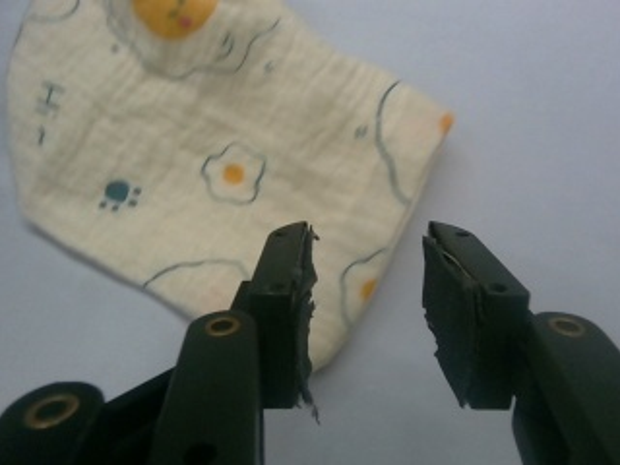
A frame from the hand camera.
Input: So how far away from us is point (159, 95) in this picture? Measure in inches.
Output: 8.0 inches
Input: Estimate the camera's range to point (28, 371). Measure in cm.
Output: 15.9 centimetres
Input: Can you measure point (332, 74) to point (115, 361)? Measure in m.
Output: 0.149 metres
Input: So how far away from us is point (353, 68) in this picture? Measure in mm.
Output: 193 millimetres
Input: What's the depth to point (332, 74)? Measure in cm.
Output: 19.2 centimetres
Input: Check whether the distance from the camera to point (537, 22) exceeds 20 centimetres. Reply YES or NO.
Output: YES
